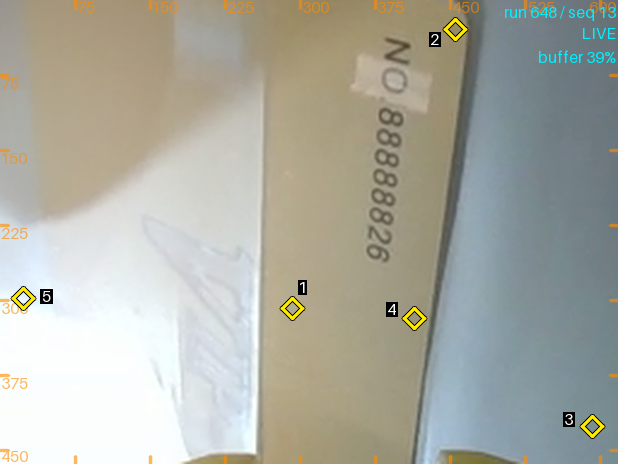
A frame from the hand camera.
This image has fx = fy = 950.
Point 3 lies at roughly 9.9 cm from the camera.
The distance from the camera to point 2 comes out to 8.7 cm.
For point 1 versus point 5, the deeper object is point 5.
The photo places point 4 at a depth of 10.5 cm.
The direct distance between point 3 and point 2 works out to 4.4 cm.
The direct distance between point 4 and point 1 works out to 1.6 cm.
